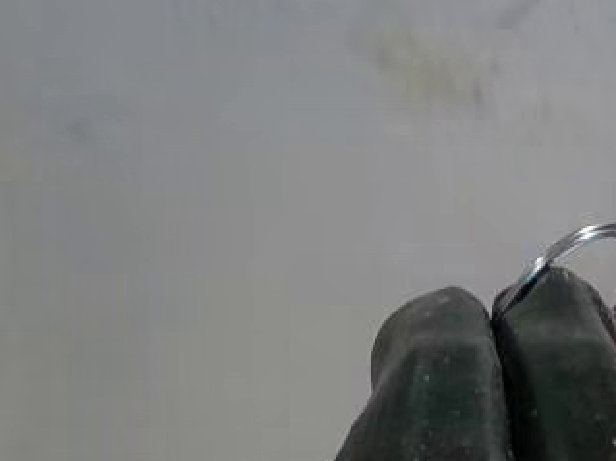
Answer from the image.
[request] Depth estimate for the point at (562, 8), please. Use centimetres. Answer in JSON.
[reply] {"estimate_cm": 57.3}
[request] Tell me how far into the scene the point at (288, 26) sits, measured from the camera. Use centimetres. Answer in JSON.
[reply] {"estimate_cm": 58.8}
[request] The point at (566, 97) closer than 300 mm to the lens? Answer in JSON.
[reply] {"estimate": false}
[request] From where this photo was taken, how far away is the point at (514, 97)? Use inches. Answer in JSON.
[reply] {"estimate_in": 23.4}
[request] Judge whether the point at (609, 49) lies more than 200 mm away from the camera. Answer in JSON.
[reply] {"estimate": true}
